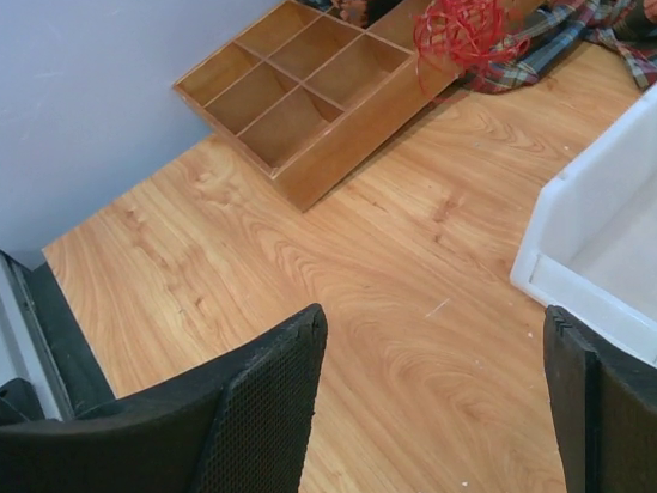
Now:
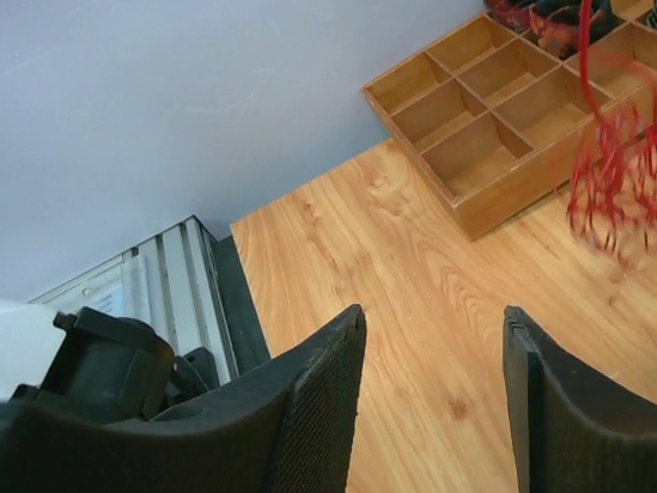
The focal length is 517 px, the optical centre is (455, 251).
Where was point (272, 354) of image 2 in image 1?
[102, 367]
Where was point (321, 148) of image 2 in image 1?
[140, 155]
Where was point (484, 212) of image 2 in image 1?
[307, 180]
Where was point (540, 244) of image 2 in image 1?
[368, 202]
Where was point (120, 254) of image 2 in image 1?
out of view
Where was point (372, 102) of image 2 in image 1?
[185, 97]
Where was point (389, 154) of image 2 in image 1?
[213, 148]
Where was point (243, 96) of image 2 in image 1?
[29, 106]
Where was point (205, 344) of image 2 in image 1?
[21, 374]
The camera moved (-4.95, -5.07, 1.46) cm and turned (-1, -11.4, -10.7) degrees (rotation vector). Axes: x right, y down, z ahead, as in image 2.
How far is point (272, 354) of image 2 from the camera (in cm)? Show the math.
In image 1: (102, 367)
Lens distortion: small
Without the rotation = (102, 367) rotated by (1, 11.4, 10.7) degrees = (224, 295)
Shift in y = 295 - 354 = -59 px
Pixels from centre = 295 - 251 = 44 px
Depth = (focal length × move down - pixels from centre × move ahead) / shift = (517 × (-5.07) - 44 × 1.46) / (-59) = (-2621.19 - 64.24) / (-59) = -2685.43 / (-59) = 45.5 cm
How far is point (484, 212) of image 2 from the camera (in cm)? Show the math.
In image 1: (307, 180)
Lens distortion: small
Without the rotation = (307, 180) rotated by (1, 11.4, 10.7) degrees = (429, 157)
Shift in x = 429 - 484 = -55 px
Pixels from centre = 429 - 455 = -26 px
Depth = (focal length × move right - pixels from centre × move ahead) / shift = (517 × (-4.95) - (-26) × 1.46) / (-55) = (-2559.15 - (-37.96)) / (-55) = -2521.19 / (-55) = 45.8 cm
